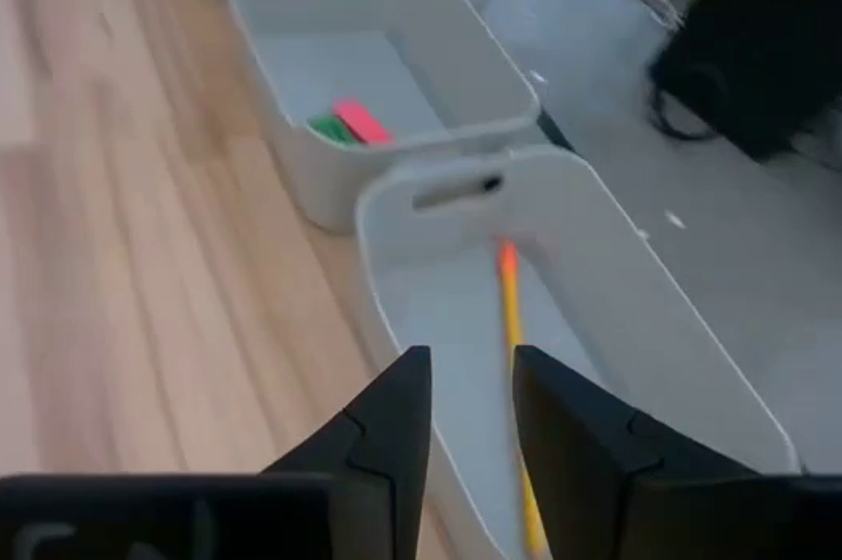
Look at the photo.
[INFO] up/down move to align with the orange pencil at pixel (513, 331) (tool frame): 7.8 centimeters down.
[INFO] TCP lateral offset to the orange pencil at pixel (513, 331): 3.7 centimeters to the right.
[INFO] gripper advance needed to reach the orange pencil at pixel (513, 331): 17.1 centimeters.
